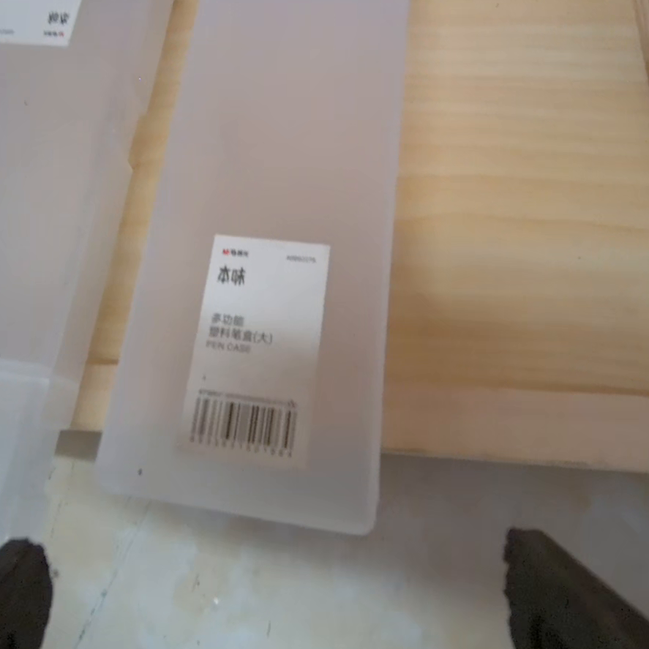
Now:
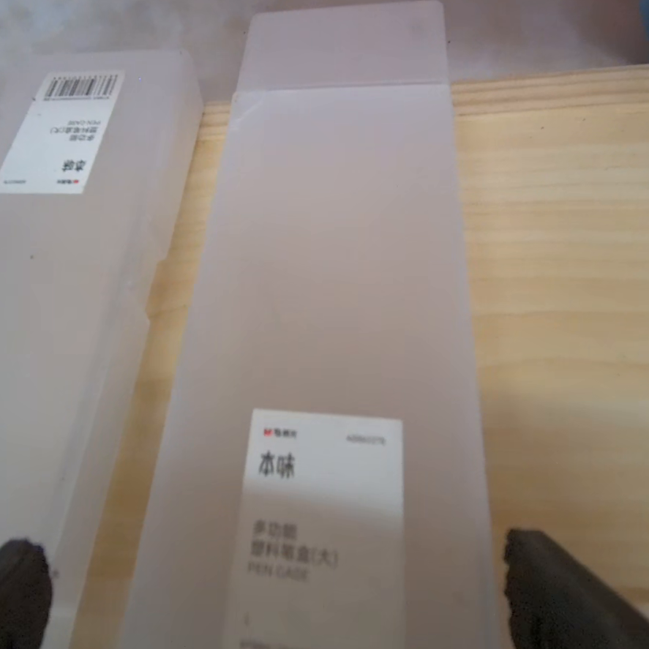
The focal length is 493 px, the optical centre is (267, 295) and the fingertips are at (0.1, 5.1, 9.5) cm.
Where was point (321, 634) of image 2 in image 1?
[257, 386]
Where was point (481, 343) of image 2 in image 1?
[414, 198]
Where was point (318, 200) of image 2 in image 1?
[279, 64]
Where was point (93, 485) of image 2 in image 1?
[88, 293]
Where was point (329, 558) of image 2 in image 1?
[266, 338]
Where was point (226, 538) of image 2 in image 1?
[191, 325]
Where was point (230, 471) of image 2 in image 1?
[196, 279]
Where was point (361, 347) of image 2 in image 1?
[305, 190]
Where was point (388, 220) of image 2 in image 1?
[337, 86]
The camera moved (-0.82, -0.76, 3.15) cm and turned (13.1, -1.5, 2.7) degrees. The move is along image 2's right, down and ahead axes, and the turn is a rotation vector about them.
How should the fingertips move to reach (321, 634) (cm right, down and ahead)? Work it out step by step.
Same point in image 1: (257, 386)
Lens distortion: small, but non-square pixels can throw off triangulation
Estimated depth: about 9.2 cm
Right of the camera: about 1.0 cm
Down from the camera: about 5.9 cm
Offset = (right, down, depth) - fingertips = (1.0, 5.9, 9.2) - (0.1, 5.1, 9.5) = (0.9, 0.8, -0.3) cm
If I closed now, would that point be between the fingertips? yes
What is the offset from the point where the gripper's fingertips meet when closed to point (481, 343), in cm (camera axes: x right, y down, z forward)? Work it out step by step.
Same point in image 1: (414, 198)
Lens distortion: small
Without the rotation = (414, 198) rotated by (-13.1, 1.5, -2.7) degrees = (423, 305)
Parallax in x = 423 - 481 = -58 px
Pixels from centre = 423 - 267 = 156 px
Depth = (focal length * move right - pixels from centre * move ahead) / parallax = (493 * (-0.82) - 156 * 3.15) / (-58) = (-404.26 - 491.4) / (-58) = -895.66 / (-58) = 15.4 cm
Right of the camera = (x - centre x) * depth / focal length = (481 - 267) * 15.4 / 493 = 6.7 cm
Down from the camera = (y - centre y) * depth / focal length = (343 - 295) * 15.4 / 493 = 1.5 cm
Offset = (right, down, depth) - fingertips = (6.7, 1.5, 15.4) - (0.1, 5.1, 9.5) = (6.6, -3.6, 5.9) cm
If I closed now, would that point be between the fingertips? no
